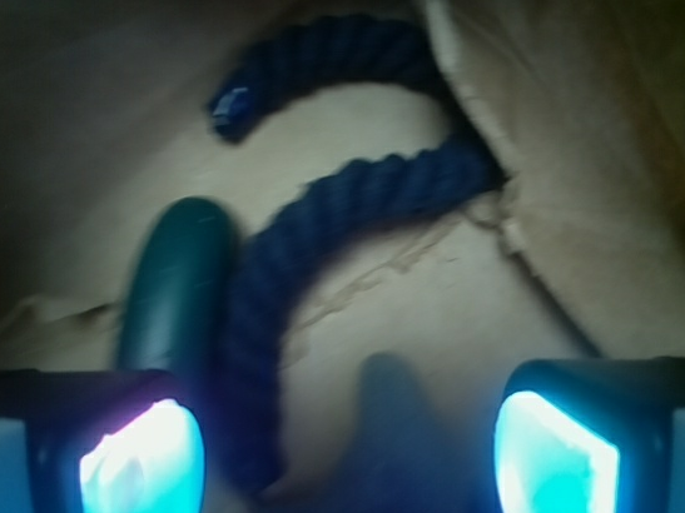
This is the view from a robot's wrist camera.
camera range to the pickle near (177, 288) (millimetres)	98
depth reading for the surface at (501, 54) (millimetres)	130
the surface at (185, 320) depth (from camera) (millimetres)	98
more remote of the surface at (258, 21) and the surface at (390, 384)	surface at (258, 21)
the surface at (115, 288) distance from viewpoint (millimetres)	117
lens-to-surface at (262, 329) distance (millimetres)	105
